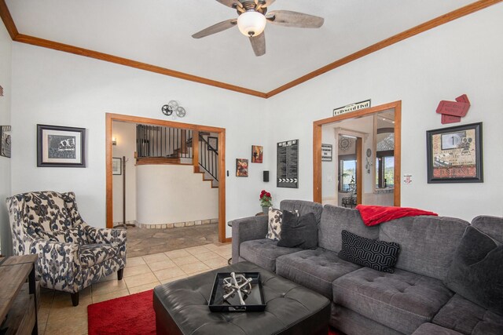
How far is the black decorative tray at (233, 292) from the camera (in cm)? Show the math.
Endpoints: (208, 302), (265, 302)
Real size ≈ 37.0 cm
Apparent size = 265 - 208 = 57 px
Focal length ≈ 250 px
Distance from the camera = focal length * real size / apparent size = 250 * 37.0 / 57 = 162.3 cm
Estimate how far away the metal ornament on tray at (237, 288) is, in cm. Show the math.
Endpoints: (240, 274), (241, 305)
Real size ≈ 21.7 cm
Apparent size = sqrt((241 - 240)^2 + (305 - 274)^2) = 31 px
Distance from the camera = focal length * real size / apparent size = 250 * 21.7 / 31 = 175.0 cm
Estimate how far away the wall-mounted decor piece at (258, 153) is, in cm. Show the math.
Endpoints: (257, 145), (256, 163)
Real size ≈ 37.5 cm
Apparent size = sqrt((257 - 256)^2 + (163 - 145)^2) = 18 px
Distance from the camera = focal length * real size / apparent size = 250 * 37.5 / 18 = 520.8 cm
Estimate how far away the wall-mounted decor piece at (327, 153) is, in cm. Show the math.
Endpoints: (326, 143), (326, 161)
Real size ≈ 33.2 cm
Apparent size = 161 - 143 = 18 px
Distance from the camera = focal length * real size / apparent size = 250 * 33.2 / 18 = 461.1 cm
